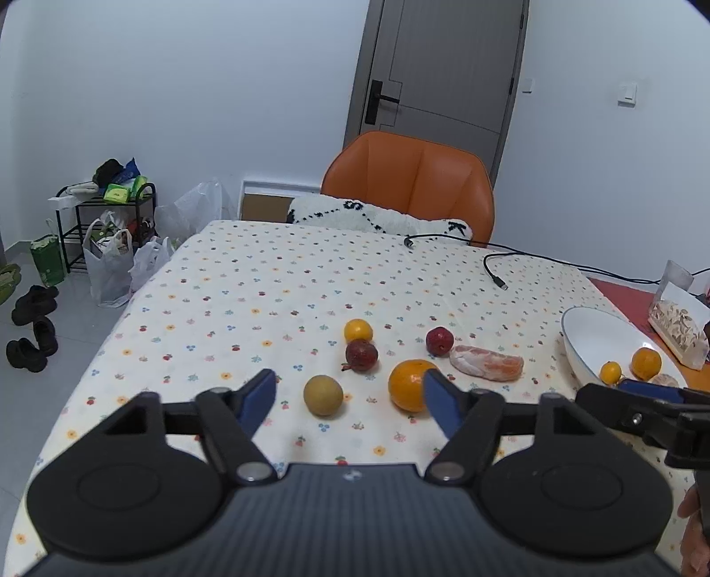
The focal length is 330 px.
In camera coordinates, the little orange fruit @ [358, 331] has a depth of 27.1cm.
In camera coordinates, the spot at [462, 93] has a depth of 144.6cm.
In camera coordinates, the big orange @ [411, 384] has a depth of 21.2cm.
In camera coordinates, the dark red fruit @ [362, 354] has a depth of 24.6cm.
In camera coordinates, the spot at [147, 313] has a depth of 26.3cm.
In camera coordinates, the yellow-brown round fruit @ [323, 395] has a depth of 20.3cm.
